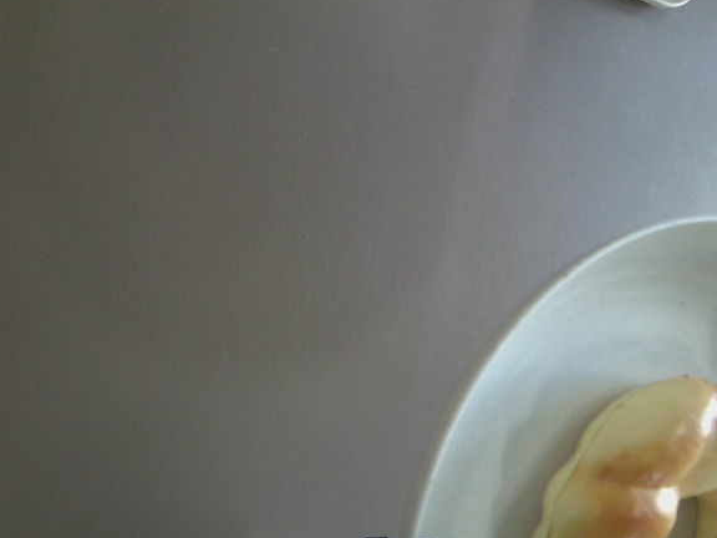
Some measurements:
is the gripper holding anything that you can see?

no, nothing can be seen held in the gripper.

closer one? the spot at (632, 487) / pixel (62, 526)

the spot at (632, 487)

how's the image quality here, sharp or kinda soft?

a bit soft and grainy

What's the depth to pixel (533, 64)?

about 38.8 cm

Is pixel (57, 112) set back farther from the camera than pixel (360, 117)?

no

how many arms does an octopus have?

an octopus has eight arms.

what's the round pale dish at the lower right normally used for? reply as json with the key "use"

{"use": "serving or holding food"}

